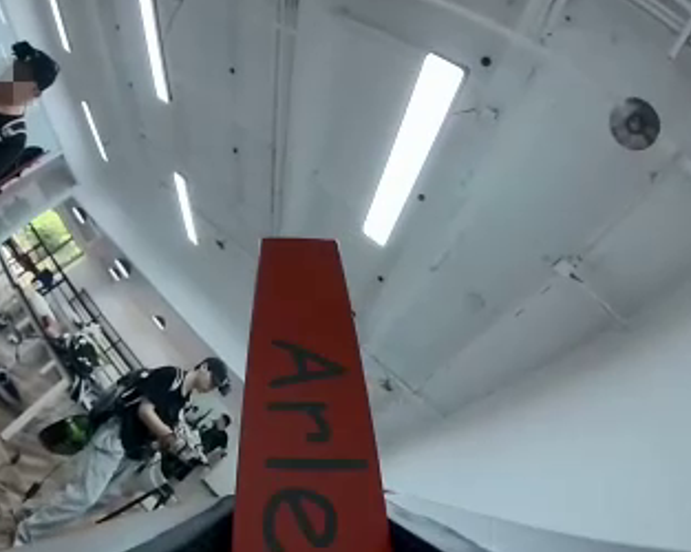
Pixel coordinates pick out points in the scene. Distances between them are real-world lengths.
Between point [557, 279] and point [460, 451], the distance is 1.50 m.
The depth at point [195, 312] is 5.43 m.
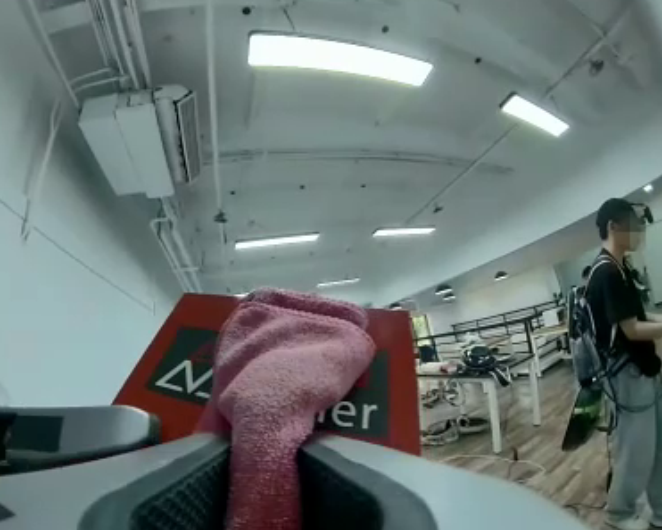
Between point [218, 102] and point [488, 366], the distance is 3.28 m.
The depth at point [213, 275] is 5.47 m.
